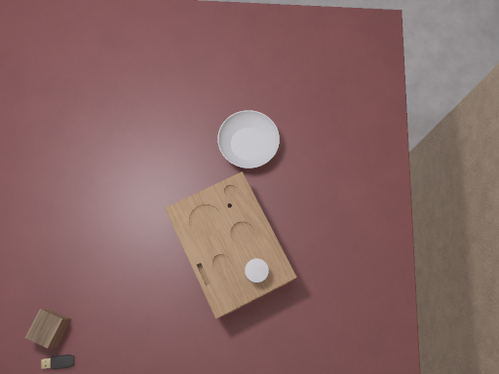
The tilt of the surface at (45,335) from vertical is 90 degrees.
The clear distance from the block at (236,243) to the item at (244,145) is 14 millimetres.
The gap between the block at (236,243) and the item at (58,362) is 190 millimetres.
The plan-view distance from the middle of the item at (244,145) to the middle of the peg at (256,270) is 195 millimetres.
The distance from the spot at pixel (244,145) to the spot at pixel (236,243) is 163 millimetres.
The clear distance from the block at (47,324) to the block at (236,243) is 177 millimetres.
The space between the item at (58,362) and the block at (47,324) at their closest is 11 millimetres.
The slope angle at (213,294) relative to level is 0 degrees.
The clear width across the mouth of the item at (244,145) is 87 millimetres.
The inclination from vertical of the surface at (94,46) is 90 degrees.
